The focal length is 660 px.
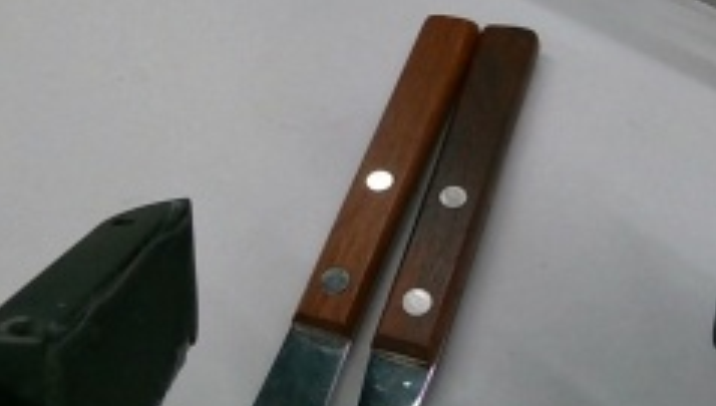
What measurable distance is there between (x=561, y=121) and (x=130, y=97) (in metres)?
0.120

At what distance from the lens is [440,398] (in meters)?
0.126

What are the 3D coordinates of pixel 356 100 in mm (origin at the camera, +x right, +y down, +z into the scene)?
(0, -28, 177)

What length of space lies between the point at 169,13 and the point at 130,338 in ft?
0.532

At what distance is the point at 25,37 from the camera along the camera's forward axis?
213mm

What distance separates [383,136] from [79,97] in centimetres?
9.4

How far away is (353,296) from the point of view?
0.430 ft

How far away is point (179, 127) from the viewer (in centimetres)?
17.9

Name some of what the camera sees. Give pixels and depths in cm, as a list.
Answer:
- knife (386, 175): 14.9 cm
- fork (461, 190): 14.3 cm

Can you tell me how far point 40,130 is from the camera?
7.31 inches

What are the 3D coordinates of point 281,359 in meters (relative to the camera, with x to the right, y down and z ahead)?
(-0.015, 0.030, 0.129)

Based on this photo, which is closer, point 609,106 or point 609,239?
point 609,239

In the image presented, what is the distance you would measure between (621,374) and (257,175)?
9.5 cm

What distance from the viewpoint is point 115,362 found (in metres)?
0.069

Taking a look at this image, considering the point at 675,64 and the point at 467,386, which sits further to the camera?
the point at 675,64

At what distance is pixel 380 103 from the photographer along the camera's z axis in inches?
6.90

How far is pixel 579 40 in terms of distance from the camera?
0.595ft

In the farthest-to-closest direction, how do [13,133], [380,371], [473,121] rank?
1. [13,133]
2. [473,121]
3. [380,371]
